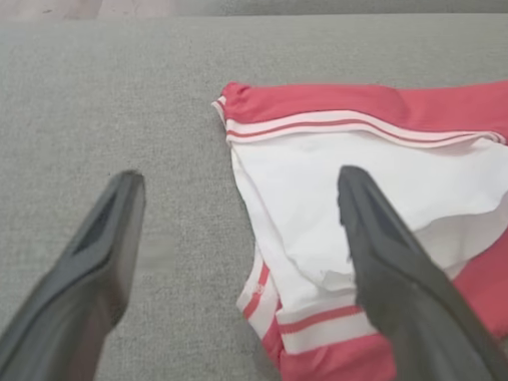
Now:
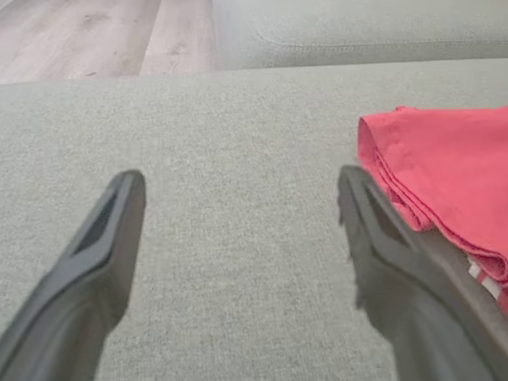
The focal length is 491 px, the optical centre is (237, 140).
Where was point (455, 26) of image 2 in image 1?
out of view
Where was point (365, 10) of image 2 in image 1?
out of view
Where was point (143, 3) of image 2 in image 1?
out of view
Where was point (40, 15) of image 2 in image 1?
out of view
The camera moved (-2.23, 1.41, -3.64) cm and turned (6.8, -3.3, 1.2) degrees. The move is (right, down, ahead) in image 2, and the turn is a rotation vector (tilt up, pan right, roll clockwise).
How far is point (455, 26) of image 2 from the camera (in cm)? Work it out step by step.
Match in image 1: out of view, so can't triangulate
Depth: about 75.9 cm
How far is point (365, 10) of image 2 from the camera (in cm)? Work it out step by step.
Match in image 1: out of view, so can't triangulate
Depth: about 79.4 cm
